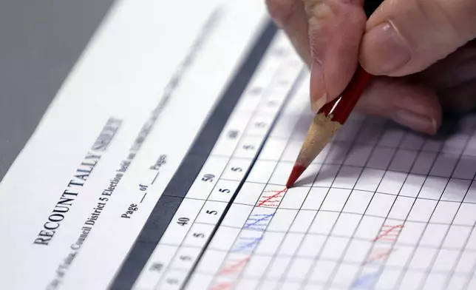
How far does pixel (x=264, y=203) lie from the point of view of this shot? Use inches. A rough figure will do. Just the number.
11
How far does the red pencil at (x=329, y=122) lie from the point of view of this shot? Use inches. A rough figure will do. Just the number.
11
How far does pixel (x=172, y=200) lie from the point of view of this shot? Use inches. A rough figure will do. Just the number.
11
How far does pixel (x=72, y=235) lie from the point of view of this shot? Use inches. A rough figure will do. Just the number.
11
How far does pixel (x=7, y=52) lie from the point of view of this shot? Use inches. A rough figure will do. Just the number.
14
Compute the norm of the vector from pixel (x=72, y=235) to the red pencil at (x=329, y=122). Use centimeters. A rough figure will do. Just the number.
8
